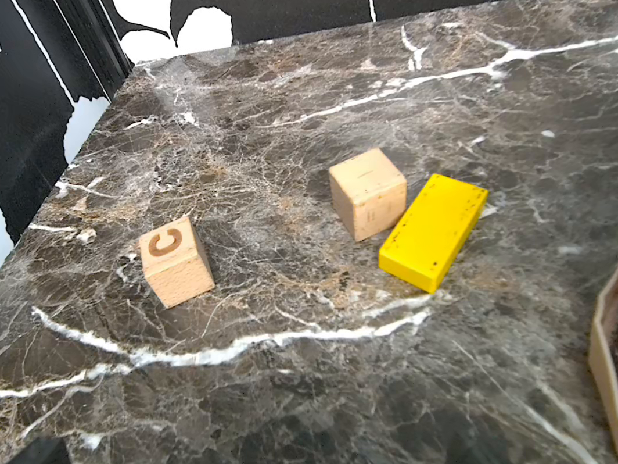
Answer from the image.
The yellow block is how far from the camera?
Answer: 18.4 cm or so.
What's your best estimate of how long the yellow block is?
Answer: Somewhere around 5.8 cm.
